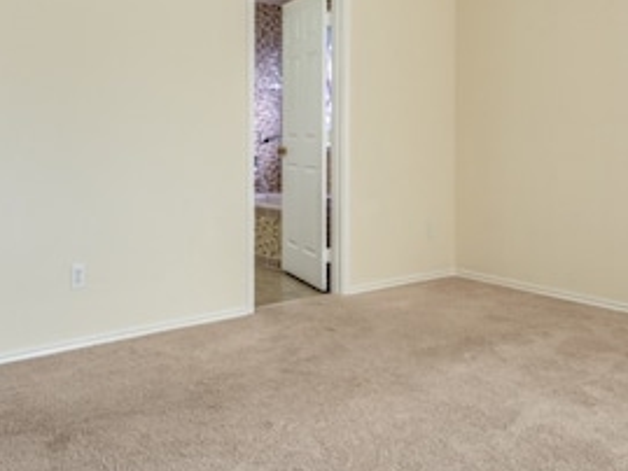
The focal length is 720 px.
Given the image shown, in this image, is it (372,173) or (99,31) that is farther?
(372,173)

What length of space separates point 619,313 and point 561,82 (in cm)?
145

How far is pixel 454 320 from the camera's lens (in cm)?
432

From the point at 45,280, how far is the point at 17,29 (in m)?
1.21

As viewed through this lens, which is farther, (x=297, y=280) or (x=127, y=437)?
(x=297, y=280)

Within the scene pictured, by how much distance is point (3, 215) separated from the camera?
10.5ft

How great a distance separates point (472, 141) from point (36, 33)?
10.6ft

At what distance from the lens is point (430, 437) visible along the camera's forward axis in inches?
109

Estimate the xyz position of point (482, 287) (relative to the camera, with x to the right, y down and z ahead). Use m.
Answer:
(1.11, 0.32, 5.16)

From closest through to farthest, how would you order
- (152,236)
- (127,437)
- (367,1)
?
(127,437)
(152,236)
(367,1)

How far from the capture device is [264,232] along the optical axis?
6.10 metres

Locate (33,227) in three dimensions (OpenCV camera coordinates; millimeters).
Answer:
(-1335, -39, 3314)

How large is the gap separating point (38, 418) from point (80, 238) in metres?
1.03

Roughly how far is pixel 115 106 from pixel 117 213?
55 centimetres

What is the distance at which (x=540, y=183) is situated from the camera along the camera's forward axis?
4.97 metres

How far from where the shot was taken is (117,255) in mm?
3656

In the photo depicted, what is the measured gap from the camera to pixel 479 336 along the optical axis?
13.2 feet

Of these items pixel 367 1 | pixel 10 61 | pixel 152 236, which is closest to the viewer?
pixel 10 61

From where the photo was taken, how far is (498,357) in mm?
3696

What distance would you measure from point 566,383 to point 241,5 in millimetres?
2478

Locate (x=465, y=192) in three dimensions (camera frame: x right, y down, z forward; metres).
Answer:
(1.07, -0.34, 5.40)

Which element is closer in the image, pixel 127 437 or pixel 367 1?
pixel 127 437

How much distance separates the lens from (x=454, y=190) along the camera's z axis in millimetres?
5448
